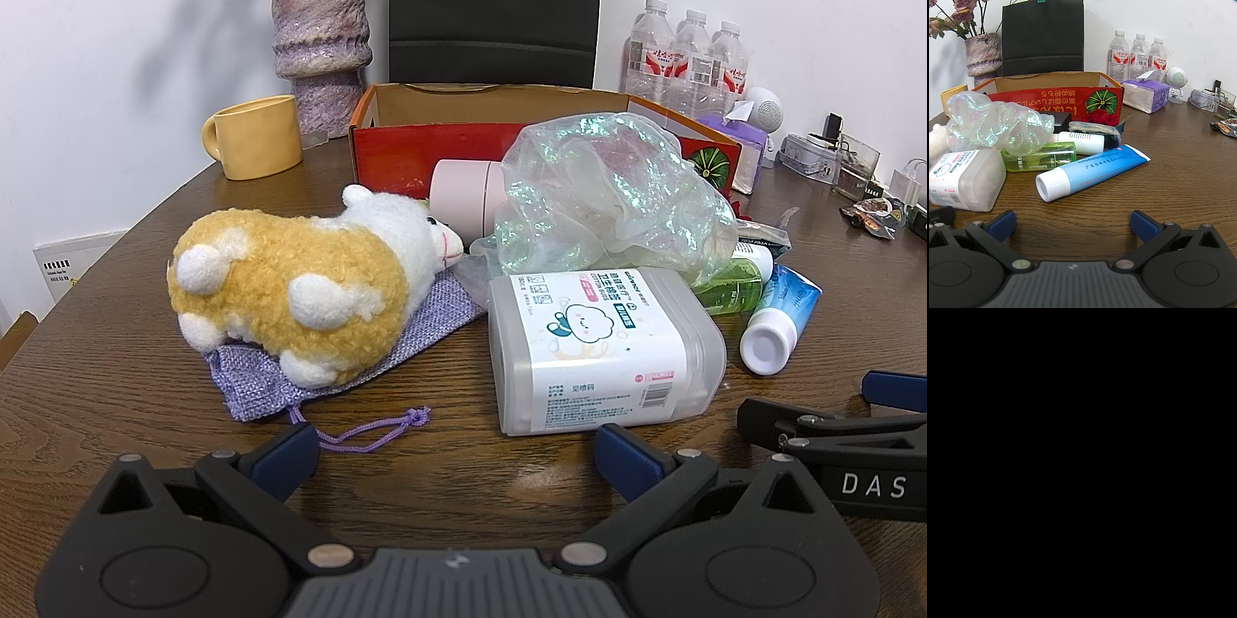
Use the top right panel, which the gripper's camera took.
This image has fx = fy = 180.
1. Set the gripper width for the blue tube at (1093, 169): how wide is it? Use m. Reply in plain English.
In reality, the blue tube at (1093, 169) is 0.031 m wide.
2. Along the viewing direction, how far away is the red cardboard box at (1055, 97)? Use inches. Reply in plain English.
Relative to the camera, the red cardboard box at (1055, 97) sits at a depth of 11.0 in.
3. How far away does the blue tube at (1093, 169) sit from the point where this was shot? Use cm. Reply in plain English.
Measured from the camera, the blue tube at (1093, 169) is 17.7 cm away.
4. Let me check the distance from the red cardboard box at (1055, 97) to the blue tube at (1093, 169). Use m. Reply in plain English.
The blue tube at (1093, 169) lies at a distance from the red cardboard box at (1055, 97) of about 0.167 m.
